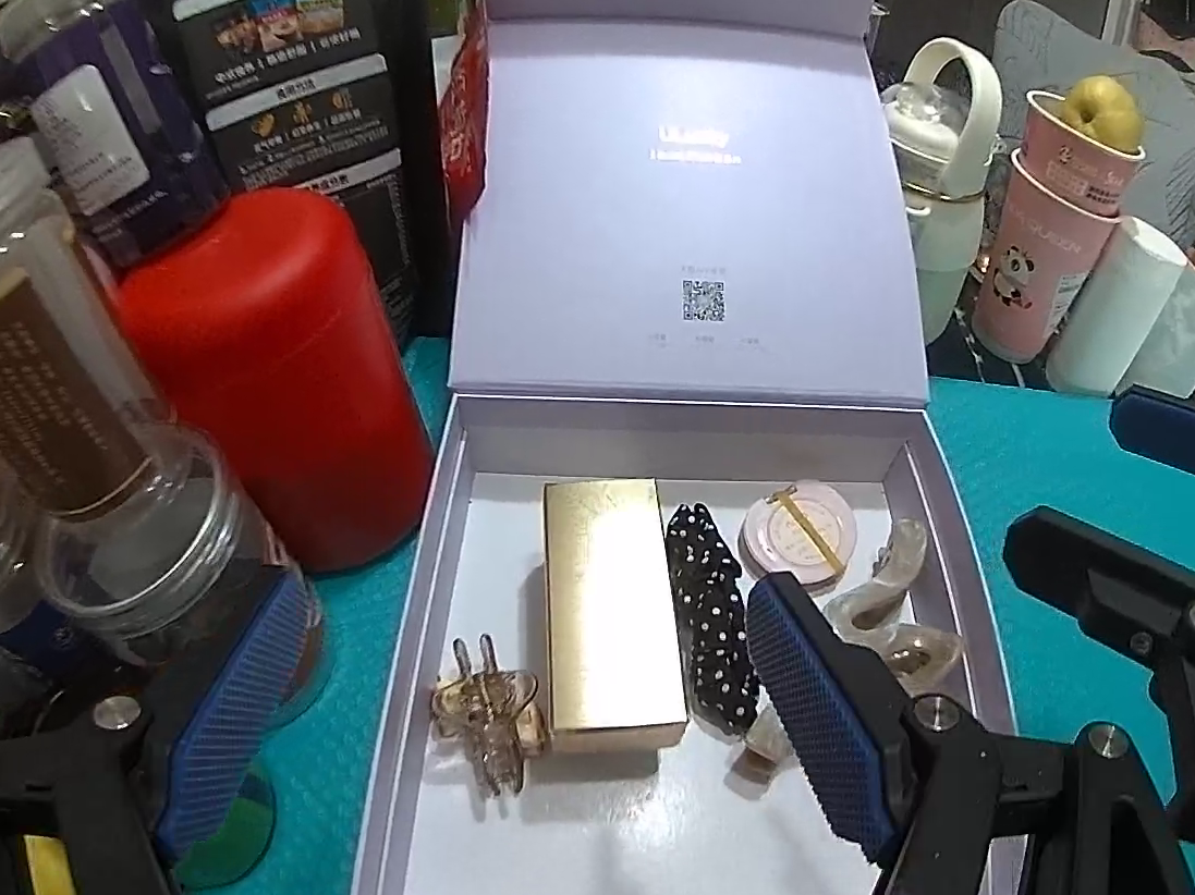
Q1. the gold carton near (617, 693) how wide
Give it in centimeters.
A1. 4.4cm

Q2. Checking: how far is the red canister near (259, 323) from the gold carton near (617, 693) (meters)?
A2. 0.168m

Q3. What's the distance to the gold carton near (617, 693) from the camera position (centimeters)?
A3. 19.9cm

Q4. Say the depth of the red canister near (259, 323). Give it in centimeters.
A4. 20.9cm

